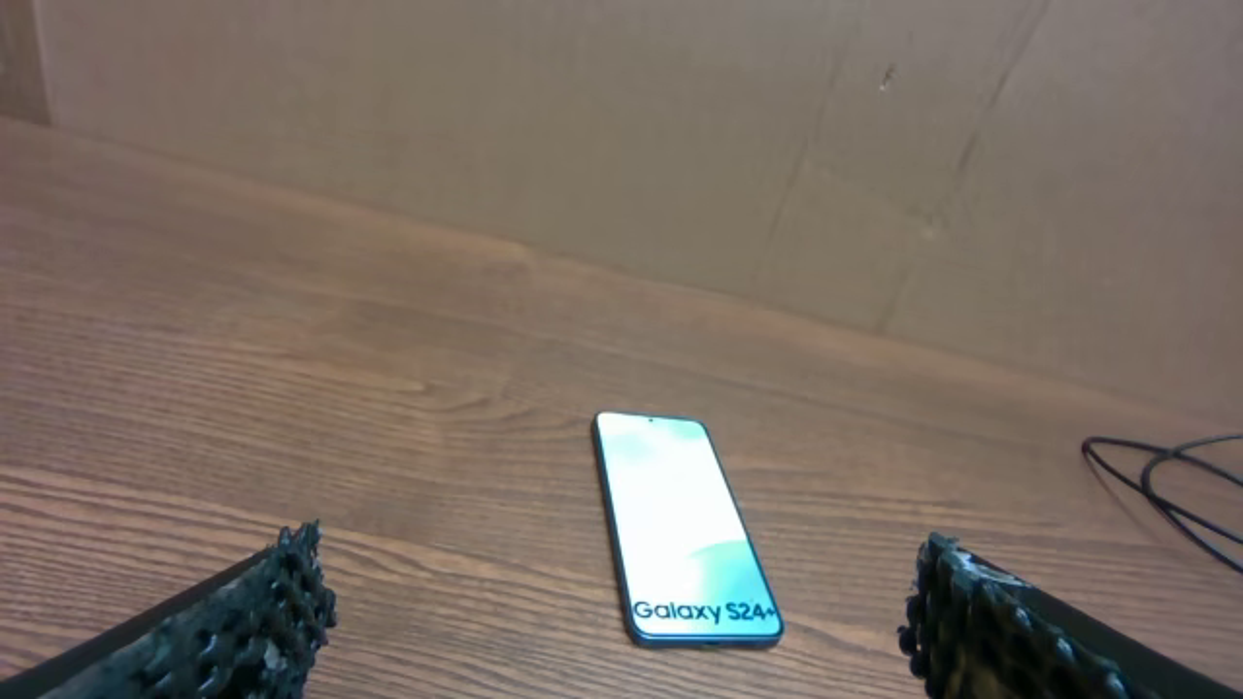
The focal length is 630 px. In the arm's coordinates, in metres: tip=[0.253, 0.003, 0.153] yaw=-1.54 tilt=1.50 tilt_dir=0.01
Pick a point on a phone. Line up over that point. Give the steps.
Phone: at (696, 593)
Where the gripper would land: below the image
Error right in the image: about 0.081 m
Error up in the image: about 0.135 m
Image right, in the arm's axes = (cos(yaw), sin(yaw)) = (cos(-1.54), sin(-1.54)) = (0.031, -1.000)
Image up, in the arm's axes = (-sin(yaw), cos(yaw)) = (1.000, 0.031)
Move = error right * image right + error up * image up = 0.081 * (0.031, -1.000) + 0.135 * (1.000, 0.031) = (0.138, -0.077) m
New position = tip + move = (0.253, 0.003) + (0.138, -0.077) = (0.391, -0.074) m
Length of the move = sqrt(0.138^2 + (-0.077)^2) = 0.158 m
Already lined up (within 0.02 m)? 0.158 >= 0.02, so no
